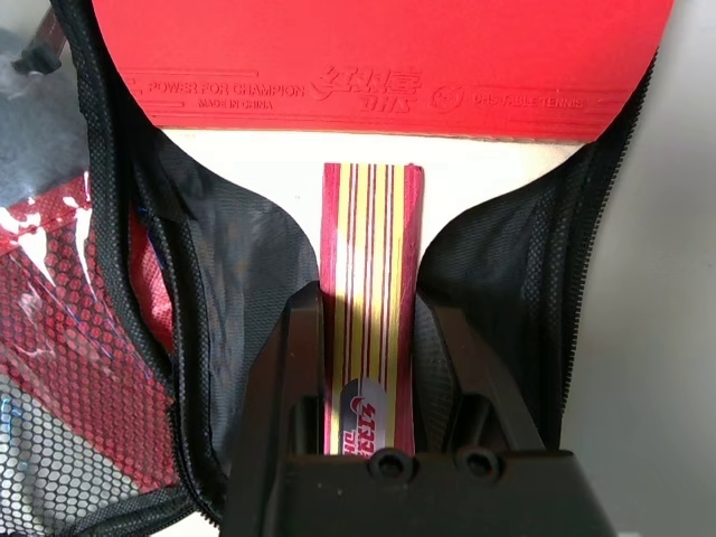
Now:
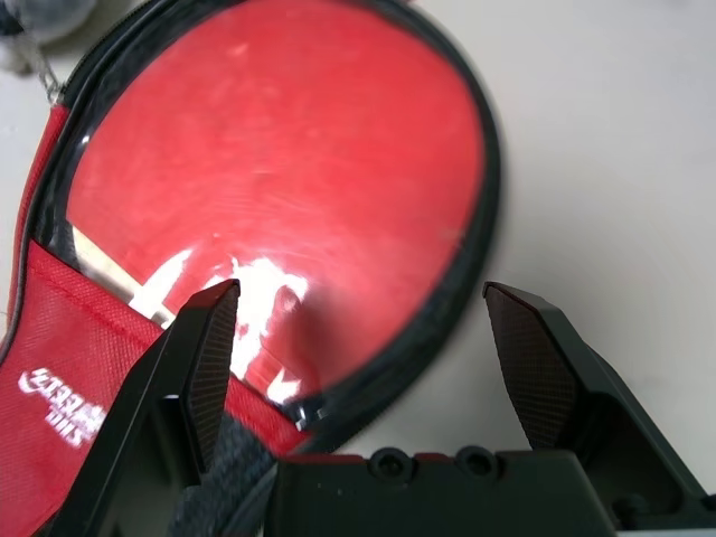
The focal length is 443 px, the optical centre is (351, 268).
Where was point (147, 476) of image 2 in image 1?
on the gripper
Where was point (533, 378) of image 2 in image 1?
on the gripper
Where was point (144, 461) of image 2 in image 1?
on the gripper
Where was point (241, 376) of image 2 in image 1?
hidden
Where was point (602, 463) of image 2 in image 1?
on the gripper
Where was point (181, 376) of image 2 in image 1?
on the gripper
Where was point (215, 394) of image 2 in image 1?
on the gripper
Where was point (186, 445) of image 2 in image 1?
on the gripper
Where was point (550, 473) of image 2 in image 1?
on the gripper
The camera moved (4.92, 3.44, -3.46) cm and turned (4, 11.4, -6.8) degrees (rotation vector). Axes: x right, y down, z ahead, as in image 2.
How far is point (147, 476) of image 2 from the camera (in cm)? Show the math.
Match in image 1: it moves with the camera, so can't triangulate
Depth: about 7.4 cm
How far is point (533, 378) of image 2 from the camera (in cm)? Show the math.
Match in image 1: it moves with the camera, so can't triangulate
Depth: about 10.2 cm
